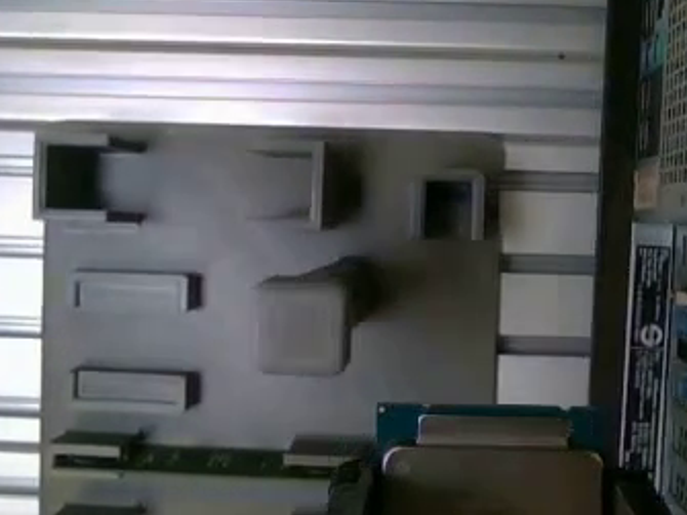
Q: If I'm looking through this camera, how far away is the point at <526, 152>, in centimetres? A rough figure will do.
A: That's 38 centimetres.
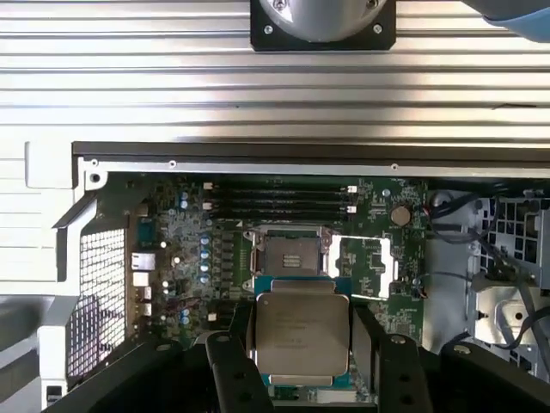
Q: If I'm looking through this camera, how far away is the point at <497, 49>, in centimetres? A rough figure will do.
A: That's 37 centimetres.
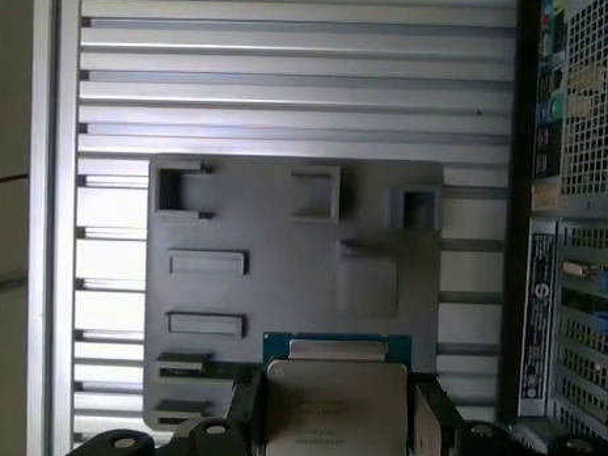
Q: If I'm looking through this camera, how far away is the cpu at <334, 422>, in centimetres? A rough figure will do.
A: That's 15 centimetres.
